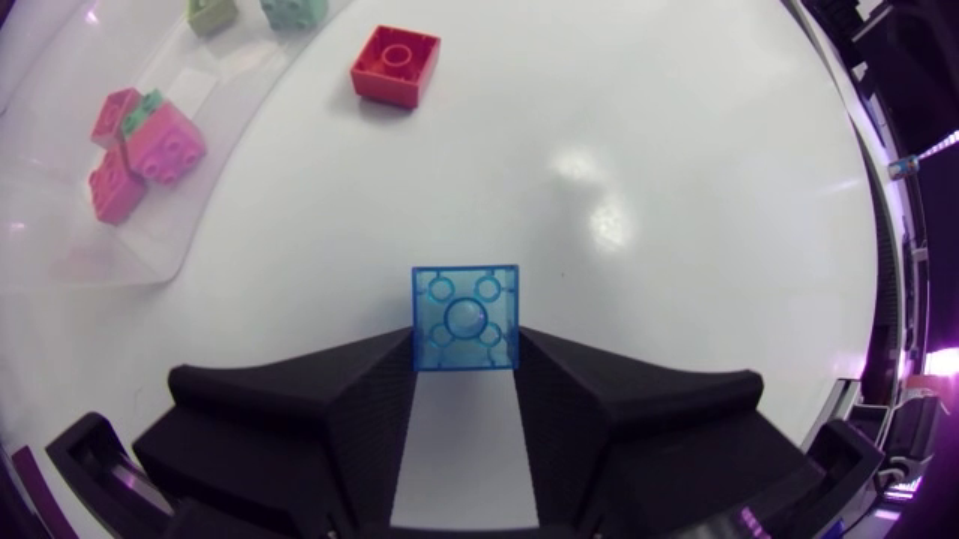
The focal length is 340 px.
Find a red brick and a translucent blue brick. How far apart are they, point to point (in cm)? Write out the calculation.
Red brick: at (396, 68), depth ~ 13.2 cm
Translucent blue brick: at (466, 318), depth ~ 10.3 cm
Offset in the image plane ~ 10.5 cm
Depth offset = 13.2 - 10.3 = 2.9 cm
Total distance = sqrt(offset in the image plane**2 + depth offset**2) = sqrt(10.5**2 + 2.9**2) = 10.9 cm
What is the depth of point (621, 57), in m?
0.176
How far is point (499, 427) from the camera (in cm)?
13.2
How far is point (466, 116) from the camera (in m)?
0.153
